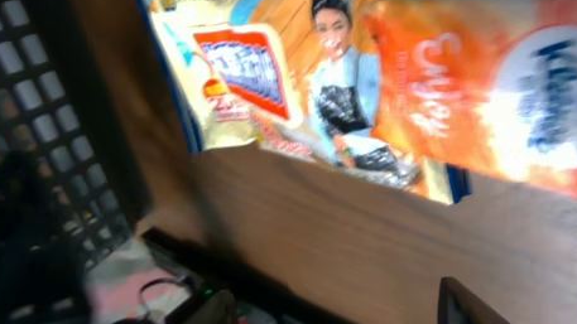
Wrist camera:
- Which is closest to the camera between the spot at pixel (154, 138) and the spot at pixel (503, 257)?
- the spot at pixel (503, 257)
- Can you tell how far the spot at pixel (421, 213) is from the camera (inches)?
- around 9.2 inches
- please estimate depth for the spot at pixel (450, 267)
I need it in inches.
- around 9.3 inches
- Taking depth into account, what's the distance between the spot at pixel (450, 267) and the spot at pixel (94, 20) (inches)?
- around 15.0 inches
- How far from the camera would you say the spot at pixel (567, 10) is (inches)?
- around 3.4 inches
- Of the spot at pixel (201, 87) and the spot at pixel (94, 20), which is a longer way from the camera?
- the spot at pixel (94, 20)
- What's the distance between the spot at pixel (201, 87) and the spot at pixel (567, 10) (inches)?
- around 9.2 inches
